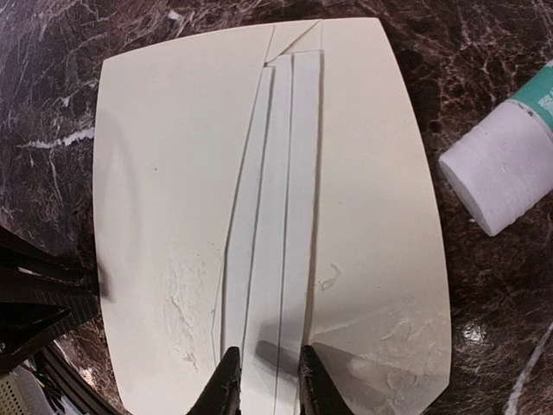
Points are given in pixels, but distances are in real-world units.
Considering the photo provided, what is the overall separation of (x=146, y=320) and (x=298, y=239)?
8.9 cm

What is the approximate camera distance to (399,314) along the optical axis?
7.8 centimetres

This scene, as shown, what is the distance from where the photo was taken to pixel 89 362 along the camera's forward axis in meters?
0.174

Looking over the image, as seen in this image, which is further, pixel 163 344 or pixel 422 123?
pixel 163 344

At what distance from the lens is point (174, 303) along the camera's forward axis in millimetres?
115

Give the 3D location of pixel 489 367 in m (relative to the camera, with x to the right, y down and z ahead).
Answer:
(0.072, 0.052, 0.068)

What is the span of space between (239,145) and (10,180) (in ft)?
0.844

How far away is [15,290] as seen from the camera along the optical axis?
0.097 metres

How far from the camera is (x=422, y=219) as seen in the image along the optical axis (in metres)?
0.073

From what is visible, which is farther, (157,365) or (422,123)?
(157,365)

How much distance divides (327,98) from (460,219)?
5.1 cm

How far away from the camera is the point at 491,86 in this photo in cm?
6.1

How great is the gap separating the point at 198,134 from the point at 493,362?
0.128 metres

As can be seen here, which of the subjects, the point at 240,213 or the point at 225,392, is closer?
the point at 225,392

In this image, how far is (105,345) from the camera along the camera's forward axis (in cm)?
15.5

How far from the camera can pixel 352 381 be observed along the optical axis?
8.6 cm

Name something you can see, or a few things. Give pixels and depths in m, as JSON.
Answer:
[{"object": "glue stick", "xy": [505, 165], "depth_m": 0.046}]

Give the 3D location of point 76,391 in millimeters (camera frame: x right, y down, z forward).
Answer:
(-184, 175, 205)
